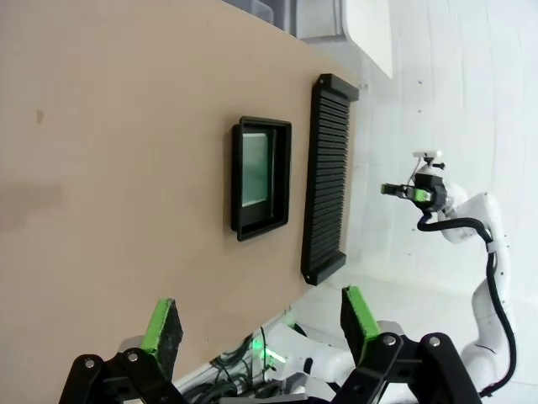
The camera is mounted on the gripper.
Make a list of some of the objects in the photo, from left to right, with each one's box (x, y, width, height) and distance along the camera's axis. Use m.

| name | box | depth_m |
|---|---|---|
| black plastic tray | [231, 116, 61, 126] | 0.510 |
| black ribbed rack | [301, 74, 57, 211] | 0.648 |

